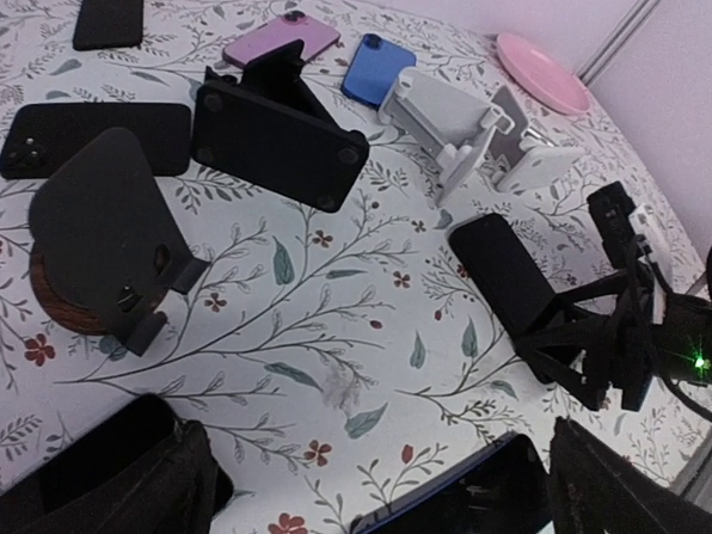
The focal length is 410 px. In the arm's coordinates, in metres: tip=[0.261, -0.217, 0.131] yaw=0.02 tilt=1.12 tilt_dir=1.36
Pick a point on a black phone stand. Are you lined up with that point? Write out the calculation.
Black phone stand: pixel (264, 130)
Spot straight below the gripper: (280, 468)
Gap right in the image ≈ -0.044 m
Gap up in the image ≈ 0.183 m
Image right, in the arm's axes = (cos(yaw), sin(yaw)) = (cos(0.02), sin(0.02)) = (1.000, 0.020)
Image up, in the arm's axes = (-sin(yaw), cos(yaw)) = (-0.020, 1.000)
Move = gap right * image right + gap up * image up = -0.044 * (1.000, 0.020) + 0.183 * (-0.020, 1.000) = (-0.048, 0.182) m
Target = tip + move = (0.261, -0.217) + (-0.048, 0.182) = (0.213, -0.035) m
Length of the move = sqrt((-0.048)^2 + 0.182^2) = 0.188 m
Lined up (within 0.02 m)? 0.188 >= 0.02, so no
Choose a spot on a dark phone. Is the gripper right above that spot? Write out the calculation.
Dark phone: pixel (49, 133)
Spot straight below the gripper: (280, 468)
Gap right in the image ≈ -0.203 m
Gap up in the image ≈ 0.178 m
Image right, in the arm's axes = (cos(yaw), sin(yaw)) = (cos(0.02), sin(0.02)) = (1.000, 0.020)
Image up, in the arm's axes = (-sin(yaw), cos(yaw)) = (-0.020, 1.000)
Move = gap right * image right + gap up * image up = -0.203 * (1.000, 0.020) + 0.178 * (-0.020, 1.000) = (-0.207, 0.174) m
Target = tip + move = (0.261, -0.217) + (-0.207, 0.174) = (0.054, -0.043) m
Length of the move = sqrt((-0.207)^2 + 0.174^2) = 0.270 m
Lined up (within 0.02 m)? 0.270 >= 0.02, so no
